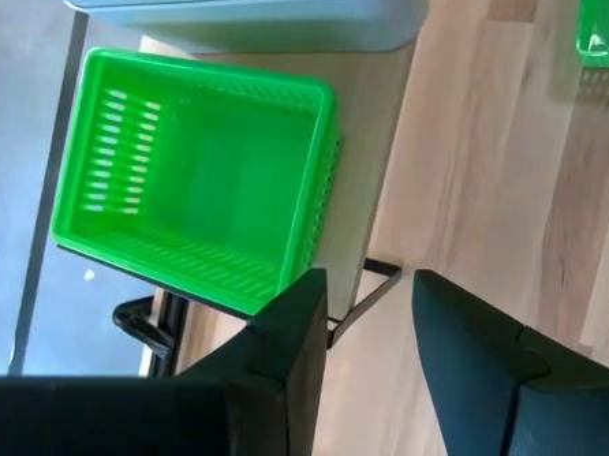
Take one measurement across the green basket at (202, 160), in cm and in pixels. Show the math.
Real size ≈ 11.6 cm
Edges: (174, 287), (220, 65)
Size in the image = √((220 - 174)² + (287 - 65)²) = 227 px
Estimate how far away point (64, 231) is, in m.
0.259
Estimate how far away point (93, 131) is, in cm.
26.4
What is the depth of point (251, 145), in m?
0.279
